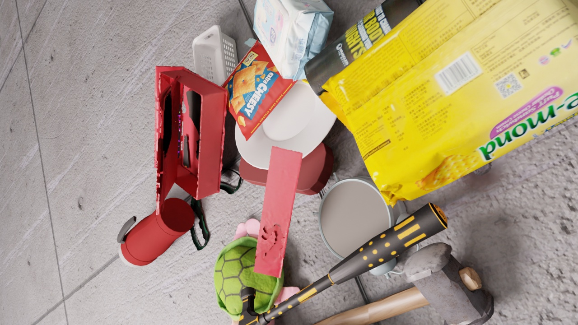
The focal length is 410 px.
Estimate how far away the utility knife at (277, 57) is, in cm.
70.3
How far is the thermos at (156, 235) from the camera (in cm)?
86.2
